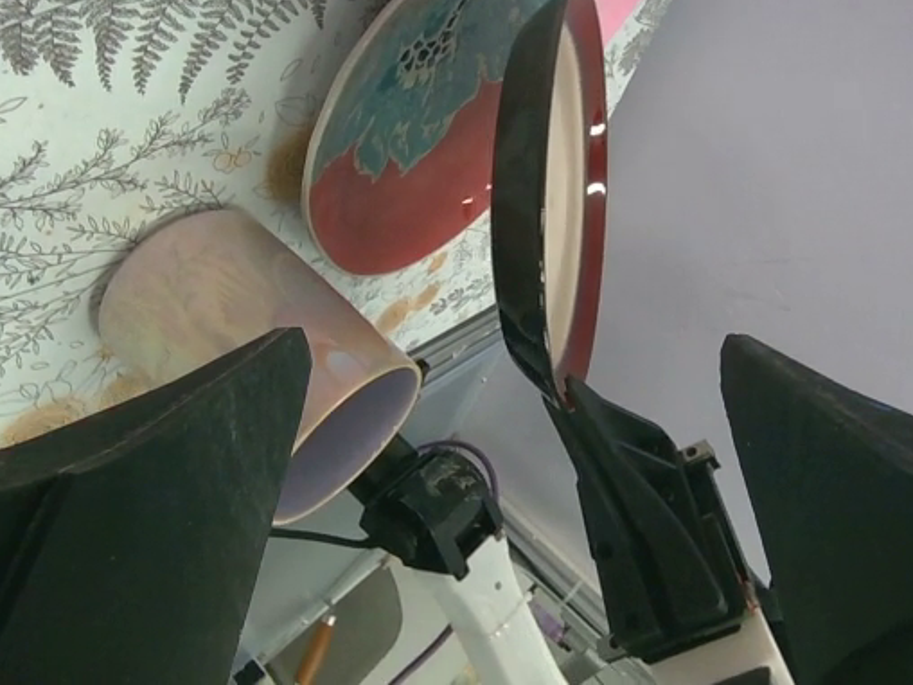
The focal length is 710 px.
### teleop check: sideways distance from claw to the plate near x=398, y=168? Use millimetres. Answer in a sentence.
The horizontal offset in the image from the tool tip to the plate near x=398, y=168 is 67mm left.

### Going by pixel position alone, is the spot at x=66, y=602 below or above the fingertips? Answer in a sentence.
In the photo, the spot at x=66, y=602 is below the fingertips.

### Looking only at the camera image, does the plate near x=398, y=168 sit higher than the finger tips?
Yes.

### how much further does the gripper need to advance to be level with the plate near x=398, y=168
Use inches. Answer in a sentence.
Only counting the approach direction, the plate near x=398, y=168 is forward of the fingertip plane by 8.3in.

